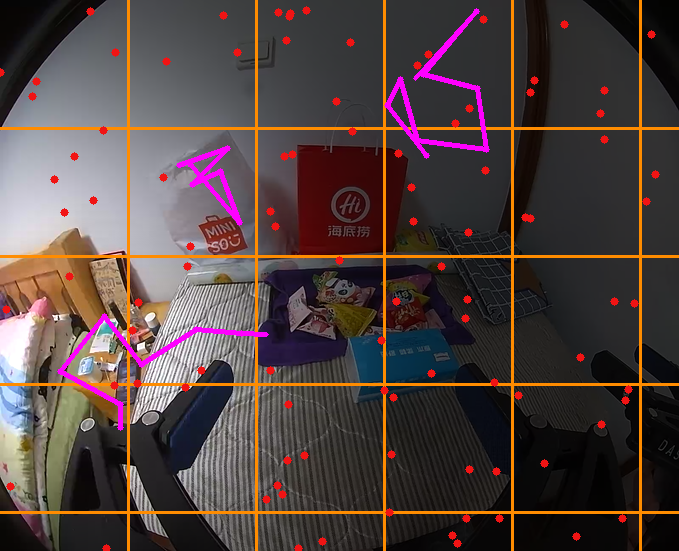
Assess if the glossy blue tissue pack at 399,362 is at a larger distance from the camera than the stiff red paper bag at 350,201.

No.

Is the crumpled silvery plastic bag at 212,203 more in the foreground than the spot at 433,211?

Yes.

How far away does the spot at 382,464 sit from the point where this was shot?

~11.1 in.

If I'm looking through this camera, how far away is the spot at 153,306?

~28.2 in.

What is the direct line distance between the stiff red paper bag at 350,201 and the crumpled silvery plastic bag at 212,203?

~11.2 in.

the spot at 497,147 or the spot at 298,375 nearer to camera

The spot at 298,375.

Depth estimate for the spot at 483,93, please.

~19.8 in.

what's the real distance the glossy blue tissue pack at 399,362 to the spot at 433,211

~21.1 in.

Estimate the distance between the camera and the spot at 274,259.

~22.8 in.

